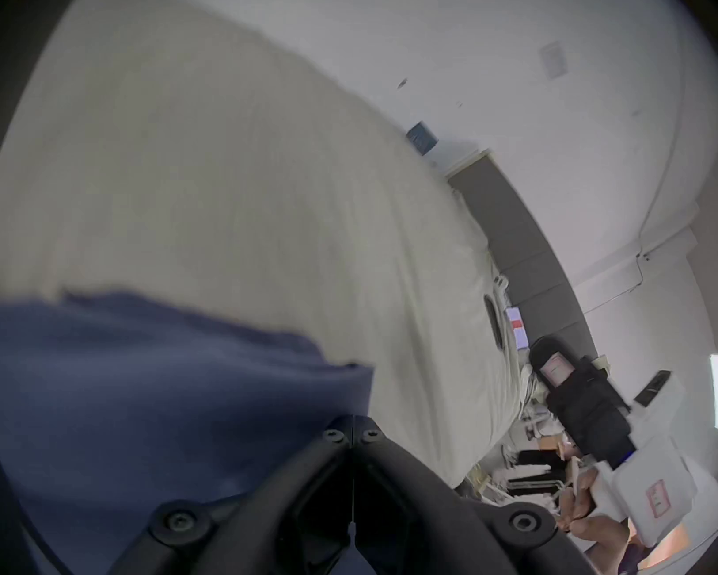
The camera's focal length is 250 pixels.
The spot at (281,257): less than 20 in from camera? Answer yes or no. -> Yes.
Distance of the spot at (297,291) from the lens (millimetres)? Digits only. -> 175
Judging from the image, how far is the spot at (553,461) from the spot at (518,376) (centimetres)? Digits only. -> 166
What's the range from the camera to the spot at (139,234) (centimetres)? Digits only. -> 10
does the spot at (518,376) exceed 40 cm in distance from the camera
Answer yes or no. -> Yes.
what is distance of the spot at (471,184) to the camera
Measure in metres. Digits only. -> 1.16
